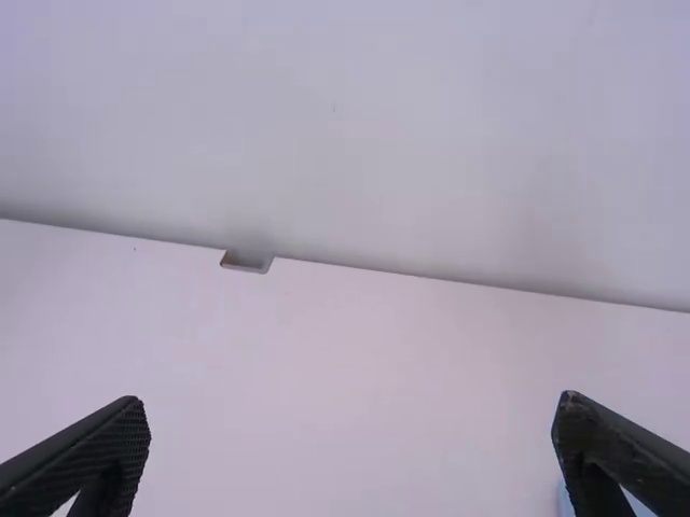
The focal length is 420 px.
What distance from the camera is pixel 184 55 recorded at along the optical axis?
405mm

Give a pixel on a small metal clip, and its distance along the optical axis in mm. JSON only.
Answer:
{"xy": [246, 262], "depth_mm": 574}

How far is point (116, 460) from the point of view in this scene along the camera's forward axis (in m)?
0.084

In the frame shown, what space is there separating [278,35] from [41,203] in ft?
1.508

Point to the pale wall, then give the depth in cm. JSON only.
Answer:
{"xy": [356, 120], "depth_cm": 41.5}

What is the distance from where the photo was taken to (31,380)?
0.426m

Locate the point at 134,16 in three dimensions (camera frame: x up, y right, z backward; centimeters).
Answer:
(22.9, -19.7, -38.8)

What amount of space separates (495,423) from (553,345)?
0.394ft

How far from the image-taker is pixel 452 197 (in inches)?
17.96

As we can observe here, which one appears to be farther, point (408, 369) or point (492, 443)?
point (408, 369)

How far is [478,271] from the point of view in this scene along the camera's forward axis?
0.523m

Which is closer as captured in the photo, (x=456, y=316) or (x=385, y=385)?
(x=385, y=385)

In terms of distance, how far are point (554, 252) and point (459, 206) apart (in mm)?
125

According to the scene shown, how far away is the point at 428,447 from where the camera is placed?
1.238 feet

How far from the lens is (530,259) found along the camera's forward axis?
492 mm

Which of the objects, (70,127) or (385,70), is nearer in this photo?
(385,70)

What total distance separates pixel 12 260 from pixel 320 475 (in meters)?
0.492

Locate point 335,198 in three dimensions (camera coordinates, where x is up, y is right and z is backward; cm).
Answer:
(7.5, -1.2, -49.1)

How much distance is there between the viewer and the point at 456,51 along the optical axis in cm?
35.2
